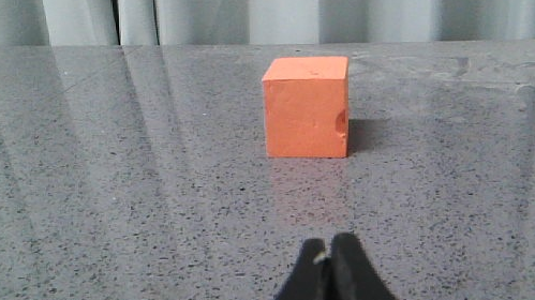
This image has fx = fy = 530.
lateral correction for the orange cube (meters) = left: 0.020
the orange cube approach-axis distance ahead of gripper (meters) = 0.262
